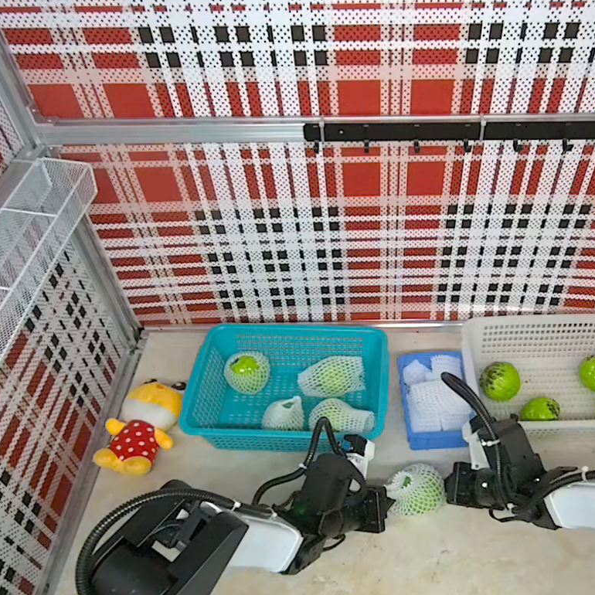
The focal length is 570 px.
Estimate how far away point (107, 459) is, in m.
0.95
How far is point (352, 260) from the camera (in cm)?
116.1
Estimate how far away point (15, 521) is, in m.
0.89
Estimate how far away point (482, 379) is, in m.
1.09
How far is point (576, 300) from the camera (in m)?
1.24
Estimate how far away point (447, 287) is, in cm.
122.7
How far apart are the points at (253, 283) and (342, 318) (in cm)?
21.5
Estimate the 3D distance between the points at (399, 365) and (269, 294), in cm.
34.2
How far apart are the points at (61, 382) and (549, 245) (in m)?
0.96
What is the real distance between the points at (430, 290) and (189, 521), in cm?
81.8
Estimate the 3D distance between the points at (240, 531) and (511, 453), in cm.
39.8
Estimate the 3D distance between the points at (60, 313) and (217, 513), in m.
0.68
